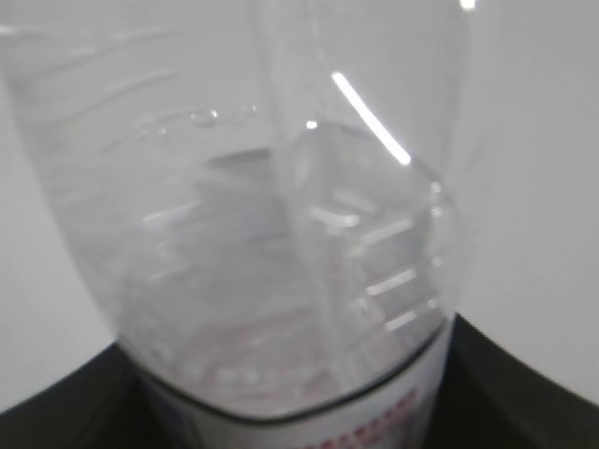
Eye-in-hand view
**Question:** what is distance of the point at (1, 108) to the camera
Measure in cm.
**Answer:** 31.6

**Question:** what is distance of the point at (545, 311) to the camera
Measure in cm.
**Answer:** 27.9

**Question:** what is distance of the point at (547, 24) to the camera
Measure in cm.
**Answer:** 34.2

